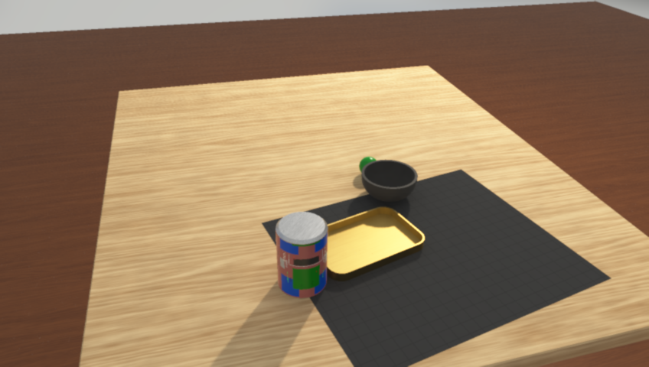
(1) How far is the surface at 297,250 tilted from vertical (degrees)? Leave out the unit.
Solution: 0
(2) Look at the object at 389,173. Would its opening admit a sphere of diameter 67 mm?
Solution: yes
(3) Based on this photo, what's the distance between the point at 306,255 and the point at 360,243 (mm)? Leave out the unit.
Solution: 176
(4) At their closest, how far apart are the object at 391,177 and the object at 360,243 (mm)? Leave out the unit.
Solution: 19
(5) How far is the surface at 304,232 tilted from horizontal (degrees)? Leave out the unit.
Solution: 0
